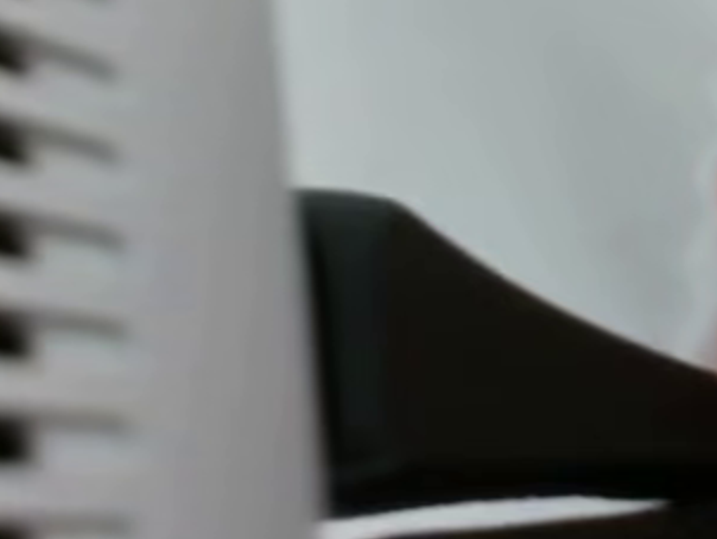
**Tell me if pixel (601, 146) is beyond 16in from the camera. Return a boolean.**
false

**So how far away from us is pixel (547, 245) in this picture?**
7.6in

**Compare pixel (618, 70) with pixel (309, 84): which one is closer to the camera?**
pixel (618, 70)

